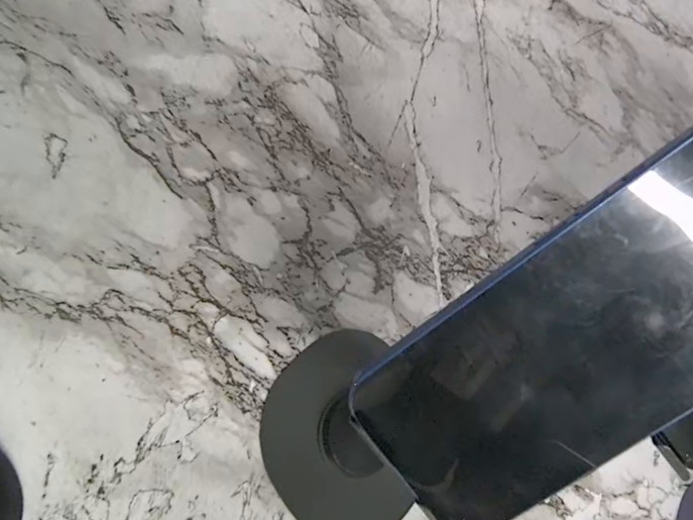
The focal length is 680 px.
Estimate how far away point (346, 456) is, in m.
0.28
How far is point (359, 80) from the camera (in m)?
0.32
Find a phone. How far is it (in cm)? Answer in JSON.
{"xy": [689, 278], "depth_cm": 19.5}
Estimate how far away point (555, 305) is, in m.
0.20
